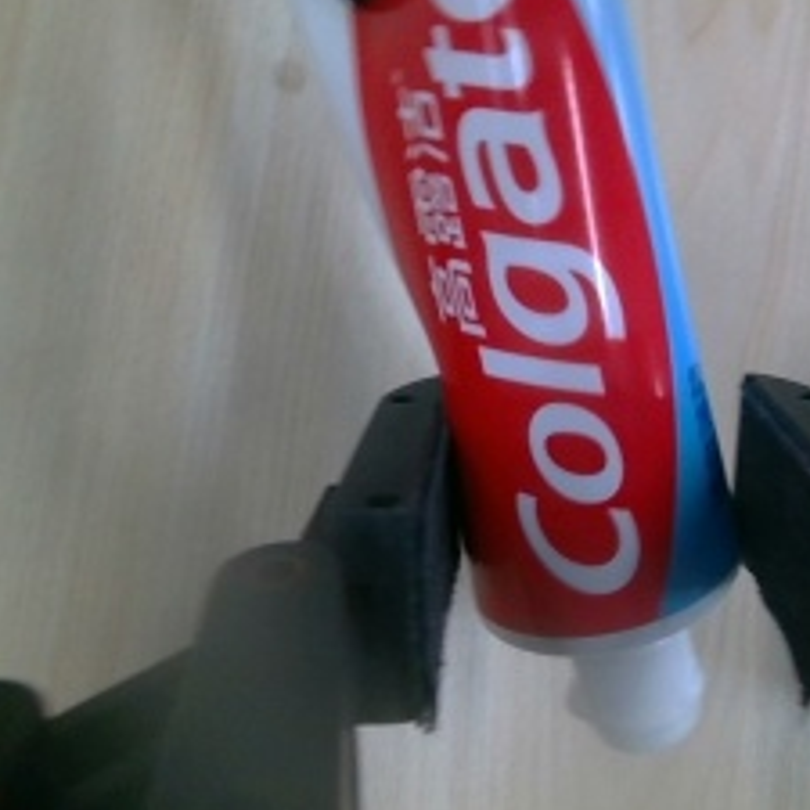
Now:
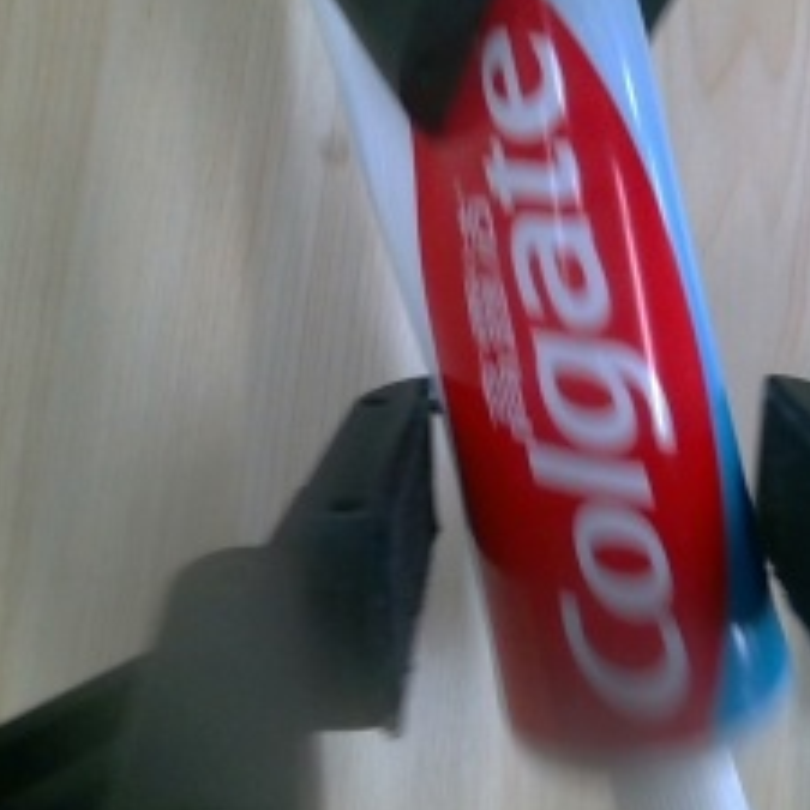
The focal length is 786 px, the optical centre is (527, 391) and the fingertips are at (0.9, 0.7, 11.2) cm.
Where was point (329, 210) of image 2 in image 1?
[286, 142]
